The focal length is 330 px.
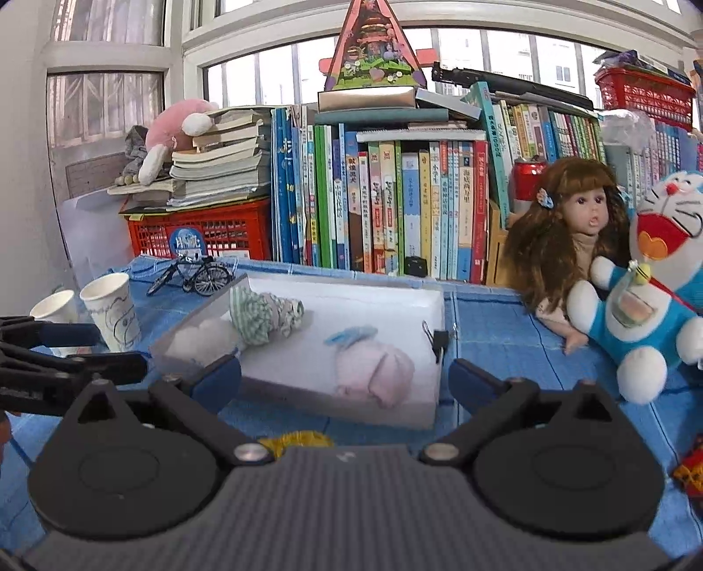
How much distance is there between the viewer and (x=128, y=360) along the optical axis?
15.6 centimetres

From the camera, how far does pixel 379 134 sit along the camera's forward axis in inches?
18.45

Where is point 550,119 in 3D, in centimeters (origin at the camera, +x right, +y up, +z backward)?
(33.3, 26.6, -41.5)

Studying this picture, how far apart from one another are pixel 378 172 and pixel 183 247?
1.336ft

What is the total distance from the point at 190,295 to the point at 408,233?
15.24 inches

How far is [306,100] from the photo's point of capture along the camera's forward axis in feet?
2.473

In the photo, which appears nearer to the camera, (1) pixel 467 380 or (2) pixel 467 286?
(1) pixel 467 380

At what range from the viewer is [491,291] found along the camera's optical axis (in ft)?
1.532

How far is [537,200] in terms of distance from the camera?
38.6 cm

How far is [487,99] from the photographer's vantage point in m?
0.418

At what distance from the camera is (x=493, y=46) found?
55.8 centimetres

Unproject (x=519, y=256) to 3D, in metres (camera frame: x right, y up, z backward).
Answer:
(0.236, 0.033, -0.408)

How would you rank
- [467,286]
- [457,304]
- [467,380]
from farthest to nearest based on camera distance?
[467,286] → [457,304] → [467,380]

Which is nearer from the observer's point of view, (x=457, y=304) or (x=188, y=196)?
(x=457, y=304)

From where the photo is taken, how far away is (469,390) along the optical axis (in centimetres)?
10.6

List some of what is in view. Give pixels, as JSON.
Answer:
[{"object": "tray", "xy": [434, 316]}]

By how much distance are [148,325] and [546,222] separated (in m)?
0.572

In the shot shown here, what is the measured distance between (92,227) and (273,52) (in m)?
0.640
